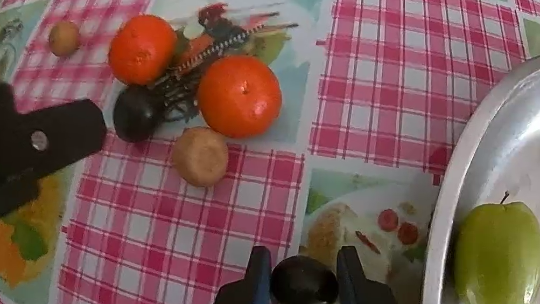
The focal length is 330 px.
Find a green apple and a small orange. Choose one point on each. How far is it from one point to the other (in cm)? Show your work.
Green apple: pixel (500, 240), depth ≈ 10.3 cm
Small orange: pixel (240, 98), depth ≈ 13.0 cm
Offset across the image ≈ 11.1 cm
Depth offset = 13.0 − 10.3 = 2.7 cm
Total distance = √(offset across the image² + depth offset²) = √(11.1² + 2.7²) = 11.4 cm
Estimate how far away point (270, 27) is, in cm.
17.0
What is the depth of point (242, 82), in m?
0.130
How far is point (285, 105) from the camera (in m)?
0.157
